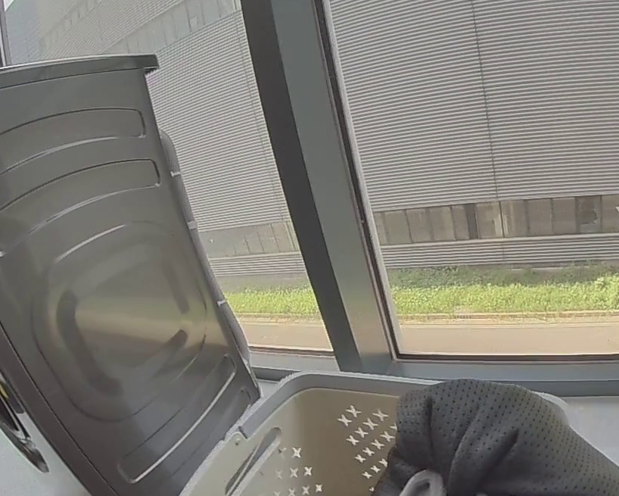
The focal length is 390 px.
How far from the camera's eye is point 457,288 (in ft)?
2.628

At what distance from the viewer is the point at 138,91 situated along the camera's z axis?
66.0cm

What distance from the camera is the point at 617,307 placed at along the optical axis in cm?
61.2

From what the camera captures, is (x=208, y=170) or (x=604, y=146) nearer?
(x=604, y=146)

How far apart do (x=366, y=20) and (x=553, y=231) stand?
0.558 metres

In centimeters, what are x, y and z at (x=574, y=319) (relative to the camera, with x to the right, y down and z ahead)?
(53.2, 15.0, 67.1)

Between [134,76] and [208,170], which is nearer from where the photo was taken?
[134,76]

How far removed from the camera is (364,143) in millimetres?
796

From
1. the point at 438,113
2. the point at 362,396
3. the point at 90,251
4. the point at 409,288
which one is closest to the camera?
the point at 362,396

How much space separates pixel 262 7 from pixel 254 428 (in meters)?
0.651

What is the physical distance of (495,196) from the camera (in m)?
0.678

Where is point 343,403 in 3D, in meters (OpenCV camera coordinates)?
(0.035, 0.198, 0.487)

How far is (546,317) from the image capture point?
70.6 centimetres

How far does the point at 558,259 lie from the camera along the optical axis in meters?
0.659

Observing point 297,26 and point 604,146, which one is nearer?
point 604,146

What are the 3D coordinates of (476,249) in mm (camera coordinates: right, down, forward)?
(335, 1, 752)

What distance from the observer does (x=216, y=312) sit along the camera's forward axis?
77.2 cm

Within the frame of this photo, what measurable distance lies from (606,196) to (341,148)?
0.529m

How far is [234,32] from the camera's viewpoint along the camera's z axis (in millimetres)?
836

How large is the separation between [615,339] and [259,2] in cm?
93.7

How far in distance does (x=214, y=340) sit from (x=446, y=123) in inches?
23.50

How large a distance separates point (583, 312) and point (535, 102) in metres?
0.436

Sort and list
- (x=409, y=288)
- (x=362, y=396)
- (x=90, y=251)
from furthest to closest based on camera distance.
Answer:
(x=409, y=288) → (x=90, y=251) → (x=362, y=396)
